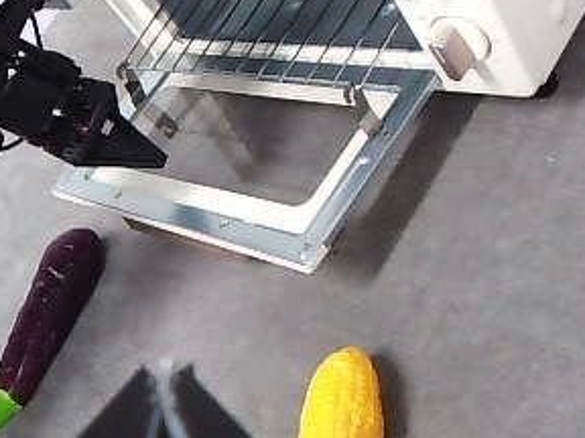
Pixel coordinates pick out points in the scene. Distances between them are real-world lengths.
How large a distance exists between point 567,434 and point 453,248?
0.136 metres

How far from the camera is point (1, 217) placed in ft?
2.734

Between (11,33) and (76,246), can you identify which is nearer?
(11,33)

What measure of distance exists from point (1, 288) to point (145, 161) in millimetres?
210

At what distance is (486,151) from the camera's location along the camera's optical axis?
602 mm

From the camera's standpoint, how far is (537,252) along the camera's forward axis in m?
0.541

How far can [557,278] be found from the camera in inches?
20.72

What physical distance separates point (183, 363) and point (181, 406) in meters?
0.516

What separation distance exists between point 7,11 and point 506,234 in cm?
32.9

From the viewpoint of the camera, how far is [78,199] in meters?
0.708

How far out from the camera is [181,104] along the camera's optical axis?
2.612ft

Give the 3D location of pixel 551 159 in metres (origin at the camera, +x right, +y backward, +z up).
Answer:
(0.153, -0.575, 0.036)

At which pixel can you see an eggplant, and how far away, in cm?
(39, 323), 66.3 cm

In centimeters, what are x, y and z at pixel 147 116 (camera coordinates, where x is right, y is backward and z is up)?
(-12.8, -80.0, 9.1)

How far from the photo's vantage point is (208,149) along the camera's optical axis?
0.740 meters

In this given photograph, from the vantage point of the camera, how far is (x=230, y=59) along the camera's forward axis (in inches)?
28.38

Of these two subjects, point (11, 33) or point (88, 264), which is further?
point (88, 264)

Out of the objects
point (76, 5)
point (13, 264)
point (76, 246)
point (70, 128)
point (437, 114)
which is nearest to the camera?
point (70, 128)
